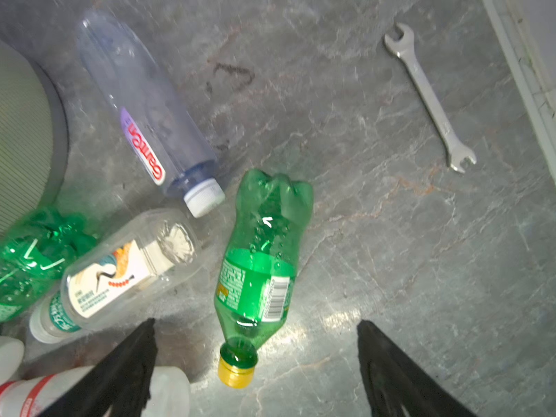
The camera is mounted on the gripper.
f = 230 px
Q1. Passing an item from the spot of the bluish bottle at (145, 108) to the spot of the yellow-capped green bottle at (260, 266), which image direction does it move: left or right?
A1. Right.

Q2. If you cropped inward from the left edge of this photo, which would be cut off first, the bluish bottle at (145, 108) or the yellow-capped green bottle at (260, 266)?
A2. The bluish bottle.

